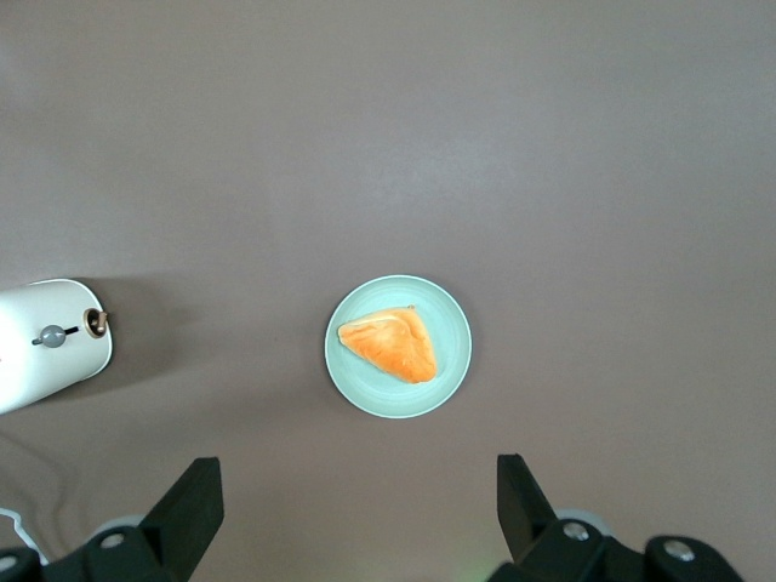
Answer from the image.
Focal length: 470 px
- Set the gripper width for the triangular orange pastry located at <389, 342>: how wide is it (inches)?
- The triangular orange pastry located at <389, 342>: about 3.7 inches.
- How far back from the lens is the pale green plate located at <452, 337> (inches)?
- About 25.7 inches.
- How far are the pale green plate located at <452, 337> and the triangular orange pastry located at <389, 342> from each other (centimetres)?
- Best guess: 9.5 centimetres.
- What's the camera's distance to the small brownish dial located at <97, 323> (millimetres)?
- It's roughly 590 millimetres from the lens.
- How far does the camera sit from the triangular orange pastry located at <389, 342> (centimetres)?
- It's 61.4 centimetres away.
